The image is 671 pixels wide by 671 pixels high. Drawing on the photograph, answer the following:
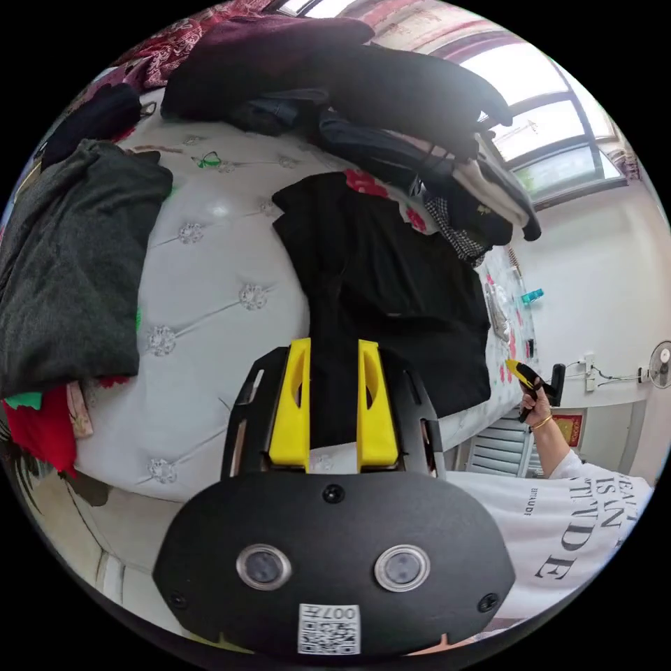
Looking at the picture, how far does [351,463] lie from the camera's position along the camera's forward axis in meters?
0.23

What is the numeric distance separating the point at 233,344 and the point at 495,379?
2.580 ft

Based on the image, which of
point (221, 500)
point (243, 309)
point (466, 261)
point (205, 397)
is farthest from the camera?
point (466, 261)

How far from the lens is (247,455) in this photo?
2.32 inches

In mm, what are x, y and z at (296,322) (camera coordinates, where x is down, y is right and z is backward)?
(-22, -48, -228)

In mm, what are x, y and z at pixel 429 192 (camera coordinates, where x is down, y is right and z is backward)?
(-407, 253, -413)

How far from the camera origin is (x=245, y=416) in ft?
0.24

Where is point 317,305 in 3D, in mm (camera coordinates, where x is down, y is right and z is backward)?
(-43, -24, -235)

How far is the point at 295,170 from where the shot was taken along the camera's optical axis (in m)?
0.26

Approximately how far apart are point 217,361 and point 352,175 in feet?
1.41

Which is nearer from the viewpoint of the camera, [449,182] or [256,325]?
[256,325]

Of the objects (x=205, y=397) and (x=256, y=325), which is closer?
(x=205, y=397)

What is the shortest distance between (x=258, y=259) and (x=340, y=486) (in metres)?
0.24

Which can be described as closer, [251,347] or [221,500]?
[221,500]

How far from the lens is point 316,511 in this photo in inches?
1.62

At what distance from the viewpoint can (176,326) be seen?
15.8 cm

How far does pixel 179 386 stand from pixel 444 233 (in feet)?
2.24

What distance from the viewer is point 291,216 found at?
23.0 centimetres

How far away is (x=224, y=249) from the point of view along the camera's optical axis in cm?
19.2

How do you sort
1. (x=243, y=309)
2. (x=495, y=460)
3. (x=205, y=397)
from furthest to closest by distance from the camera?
(x=495, y=460) → (x=243, y=309) → (x=205, y=397)

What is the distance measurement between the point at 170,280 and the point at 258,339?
119 millimetres

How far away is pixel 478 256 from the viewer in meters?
0.49

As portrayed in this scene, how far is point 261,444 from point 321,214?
0.28 metres
